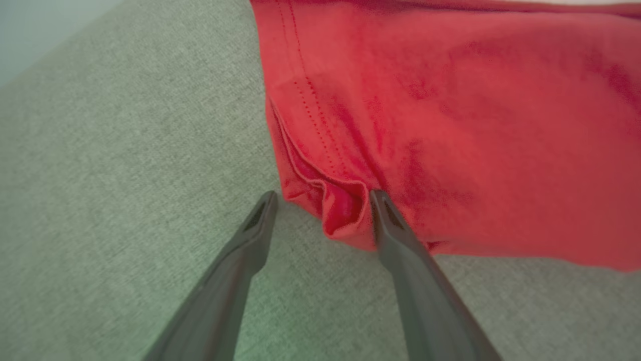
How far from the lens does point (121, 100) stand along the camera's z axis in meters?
0.108

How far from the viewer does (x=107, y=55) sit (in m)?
0.115

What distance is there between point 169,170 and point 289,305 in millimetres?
72

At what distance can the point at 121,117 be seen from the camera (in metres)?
0.106

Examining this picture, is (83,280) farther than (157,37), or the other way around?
(157,37)

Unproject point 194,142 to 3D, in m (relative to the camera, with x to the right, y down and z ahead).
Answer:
(-0.053, -0.020, 0.102)

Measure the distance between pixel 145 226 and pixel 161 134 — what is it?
39 millimetres

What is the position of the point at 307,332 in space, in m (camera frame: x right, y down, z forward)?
(-0.005, 0.051, 0.086)

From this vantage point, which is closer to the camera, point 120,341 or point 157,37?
point 120,341

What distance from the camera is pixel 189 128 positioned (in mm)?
104

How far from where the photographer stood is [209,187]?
98 mm

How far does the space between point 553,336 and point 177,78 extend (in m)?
0.193

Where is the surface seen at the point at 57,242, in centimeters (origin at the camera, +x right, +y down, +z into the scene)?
(-10.6, 2.1, 9.3)

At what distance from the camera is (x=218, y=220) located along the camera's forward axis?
0.312 ft

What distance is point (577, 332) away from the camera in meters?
0.090

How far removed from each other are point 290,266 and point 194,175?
5.4cm

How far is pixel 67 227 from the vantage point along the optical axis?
94 millimetres

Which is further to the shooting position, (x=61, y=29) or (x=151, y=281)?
(x=61, y=29)

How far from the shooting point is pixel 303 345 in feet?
0.281

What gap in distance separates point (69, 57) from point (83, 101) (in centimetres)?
2.9

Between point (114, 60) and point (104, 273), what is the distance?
100mm
